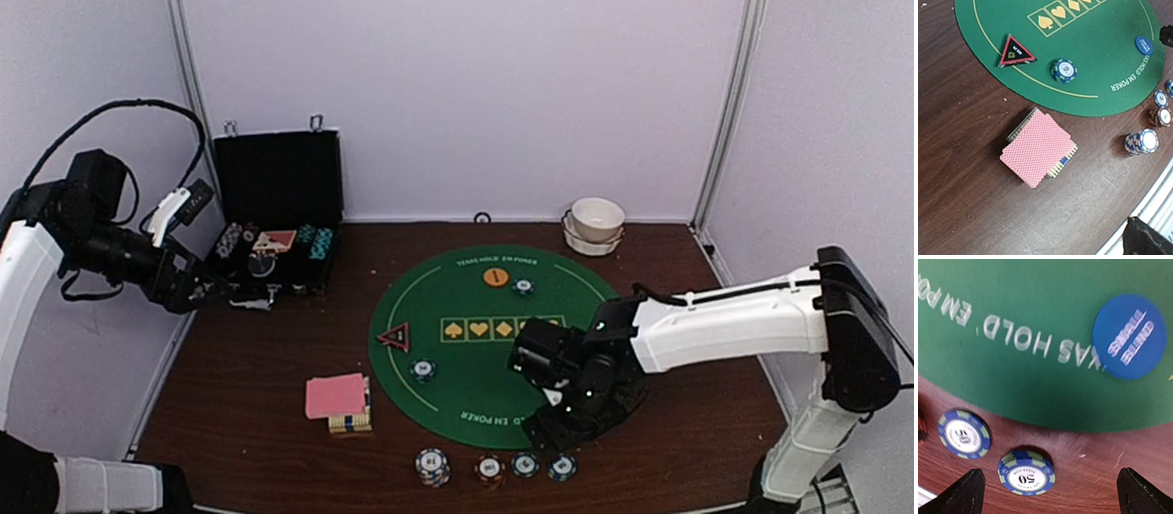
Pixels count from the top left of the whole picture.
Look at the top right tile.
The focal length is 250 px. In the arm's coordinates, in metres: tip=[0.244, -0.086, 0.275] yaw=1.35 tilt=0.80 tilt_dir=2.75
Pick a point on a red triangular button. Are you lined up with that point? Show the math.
Red triangular button: pixel (1016, 51)
Spot straight below the gripper: (984, 205)
Gap right in the image ≈ 0.041 m
Gap up in the image ≈ 0.246 m
Image right, in the arm's axes = (cos(yaw), sin(yaw)) = (cos(1.35), sin(1.35)) = (0.219, 0.976)
Image up, in the arm's axes = (-sin(yaw), cos(yaw)) = (-0.976, 0.219)
Move = gap right · image right + gap up · image up = 0.041 · (0.219, 0.976) + 0.246 · (-0.976, 0.219) = (-0.231, 0.094) m
Goal = tip + move = (0.244, -0.086) + (-0.231, 0.094) = (0.013, 0.008) m
Length of the move = √((-0.231)² + 0.094²) = 0.249 m
Lined up (within 0.02 m)? 0.249 ≥ 0.02, so no
